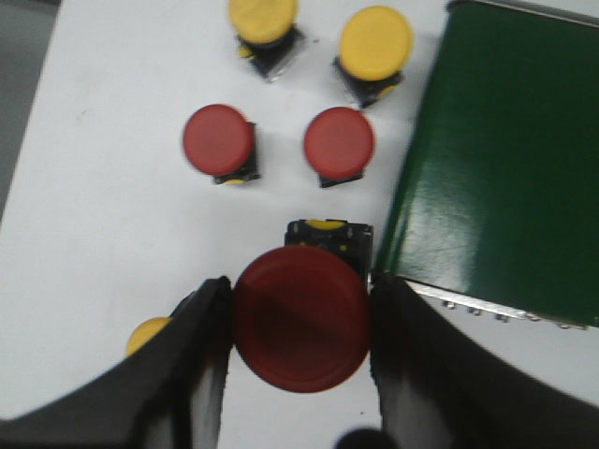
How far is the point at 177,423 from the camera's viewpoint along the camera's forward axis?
74mm

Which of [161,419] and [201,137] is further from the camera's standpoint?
[201,137]

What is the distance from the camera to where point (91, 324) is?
32.5 cm

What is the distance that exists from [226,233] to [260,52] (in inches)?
4.84

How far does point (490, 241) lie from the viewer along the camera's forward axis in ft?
0.791

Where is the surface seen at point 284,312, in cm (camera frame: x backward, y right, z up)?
(-11.8, -0.4, -2.8)

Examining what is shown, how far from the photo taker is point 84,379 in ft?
1.064

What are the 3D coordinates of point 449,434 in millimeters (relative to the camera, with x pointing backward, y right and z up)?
(-71, 23, -36)

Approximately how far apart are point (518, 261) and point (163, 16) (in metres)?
0.280

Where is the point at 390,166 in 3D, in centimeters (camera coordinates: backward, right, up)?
(-31.4, 6.2, 2.5)

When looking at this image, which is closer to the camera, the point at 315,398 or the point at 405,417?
the point at 405,417

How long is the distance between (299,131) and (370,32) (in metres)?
0.095

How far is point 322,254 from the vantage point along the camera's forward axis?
0.121 meters

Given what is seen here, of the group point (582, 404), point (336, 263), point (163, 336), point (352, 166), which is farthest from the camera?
point (352, 166)

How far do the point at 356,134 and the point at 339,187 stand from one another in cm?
8.0

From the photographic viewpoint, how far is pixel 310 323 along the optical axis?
0.117 metres

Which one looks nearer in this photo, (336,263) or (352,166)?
(336,263)

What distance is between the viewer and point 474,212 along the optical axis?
9.54 inches

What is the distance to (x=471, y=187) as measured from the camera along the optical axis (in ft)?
0.797

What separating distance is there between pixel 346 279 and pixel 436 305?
21.5 centimetres

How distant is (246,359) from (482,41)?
0.681 ft

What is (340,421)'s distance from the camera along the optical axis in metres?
0.312

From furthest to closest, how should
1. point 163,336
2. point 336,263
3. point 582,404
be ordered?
point 336,263 → point 163,336 → point 582,404
